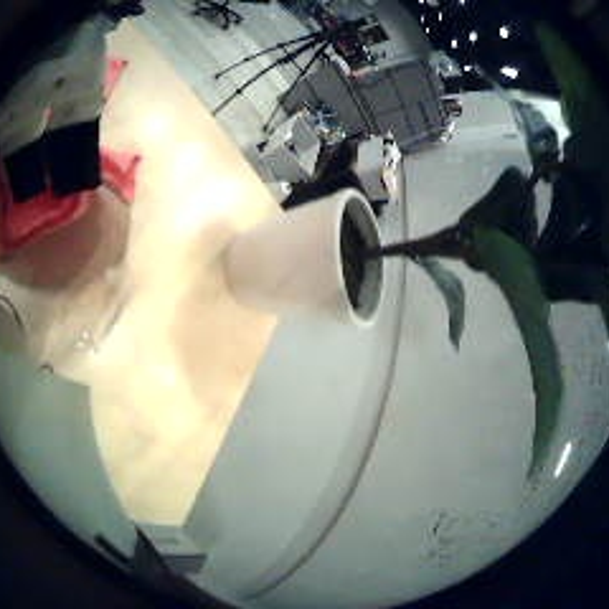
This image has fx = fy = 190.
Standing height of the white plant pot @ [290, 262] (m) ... 0.210
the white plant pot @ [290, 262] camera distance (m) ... 0.214
